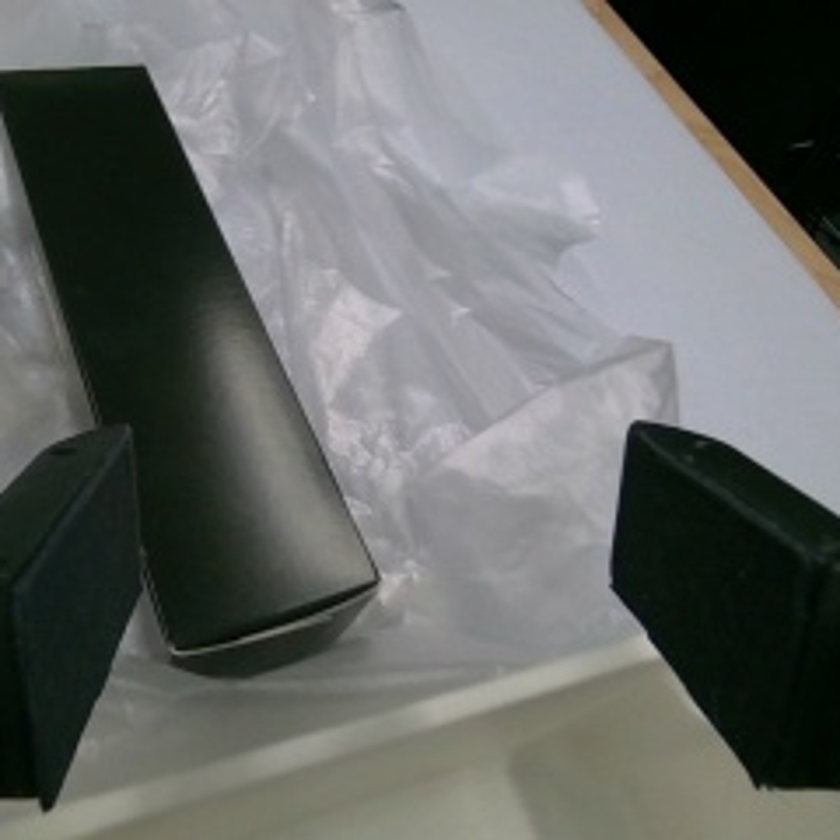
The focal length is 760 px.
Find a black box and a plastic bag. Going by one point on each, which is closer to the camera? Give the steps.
Black box: at (260, 568), depth ≈ 16.0 cm
Plastic bag: at (400, 232), depth ≈ 27.2 cm
Comparison: 16.0 < 27.2
Closer to the camera: black box
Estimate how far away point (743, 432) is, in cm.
30.1
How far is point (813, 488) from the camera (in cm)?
29.2
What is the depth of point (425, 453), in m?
0.23
